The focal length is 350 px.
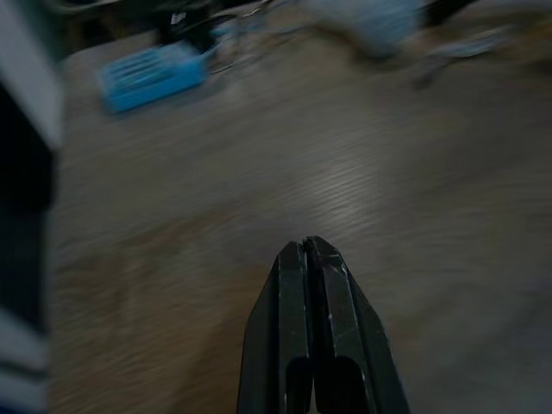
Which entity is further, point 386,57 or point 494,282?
point 386,57

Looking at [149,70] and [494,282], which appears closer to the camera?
[494,282]

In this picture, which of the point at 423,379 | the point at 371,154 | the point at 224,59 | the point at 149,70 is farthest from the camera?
the point at 224,59

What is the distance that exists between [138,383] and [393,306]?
0.099m

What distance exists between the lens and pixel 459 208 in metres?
0.165

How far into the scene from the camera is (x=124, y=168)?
228mm

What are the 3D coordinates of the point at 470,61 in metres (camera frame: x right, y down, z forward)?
(0.144, -0.107, 0.262)

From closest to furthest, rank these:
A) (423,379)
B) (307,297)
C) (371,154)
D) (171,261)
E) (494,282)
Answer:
1. (307,297)
2. (423,379)
3. (494,282)
4. (171,261)
5. (371,154)

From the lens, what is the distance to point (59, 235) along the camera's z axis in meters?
0.191

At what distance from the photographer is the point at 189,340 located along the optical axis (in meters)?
0.138

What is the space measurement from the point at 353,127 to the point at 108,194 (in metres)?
0.155

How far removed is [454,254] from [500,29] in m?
0.230

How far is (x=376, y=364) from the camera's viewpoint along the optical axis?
6.6 cm

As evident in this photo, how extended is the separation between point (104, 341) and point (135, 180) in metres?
0.103

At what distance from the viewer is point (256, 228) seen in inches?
6.88

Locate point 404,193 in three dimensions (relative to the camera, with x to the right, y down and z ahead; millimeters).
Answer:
(64, -6, 177)

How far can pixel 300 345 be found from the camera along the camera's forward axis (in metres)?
0.068

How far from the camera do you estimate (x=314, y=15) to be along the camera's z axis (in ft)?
1.151

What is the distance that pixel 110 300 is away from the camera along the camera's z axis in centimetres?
15.7

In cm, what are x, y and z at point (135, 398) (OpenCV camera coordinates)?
(-5.0, 6.8, 12.5)

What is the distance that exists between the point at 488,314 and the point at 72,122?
305 millimetres

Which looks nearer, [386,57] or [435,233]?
[435,233]

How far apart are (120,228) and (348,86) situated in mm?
185
